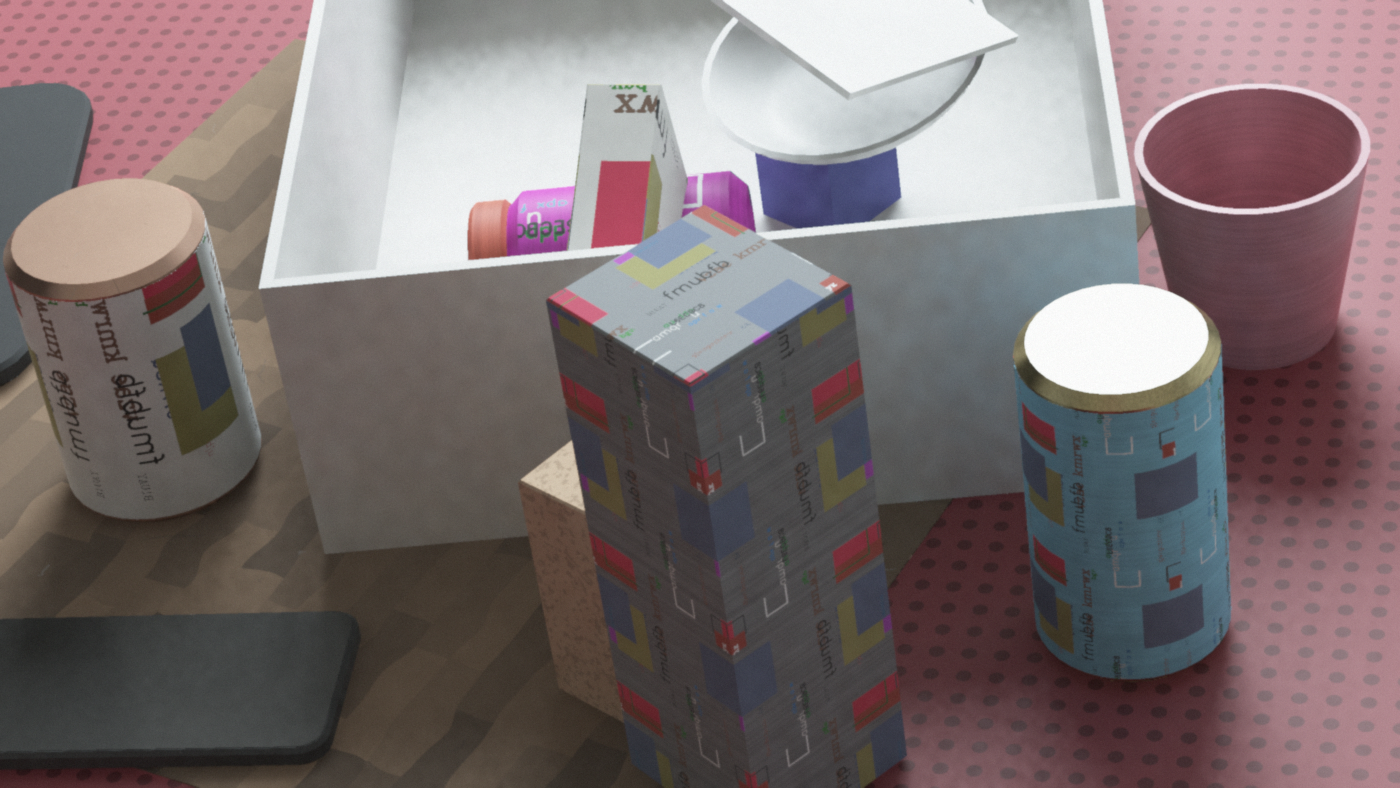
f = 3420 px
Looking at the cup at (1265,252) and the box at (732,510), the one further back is the cup.
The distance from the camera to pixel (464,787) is 113.9 cm.
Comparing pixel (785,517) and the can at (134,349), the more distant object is the can at (134,349).
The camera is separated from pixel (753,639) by 104.5 cm.
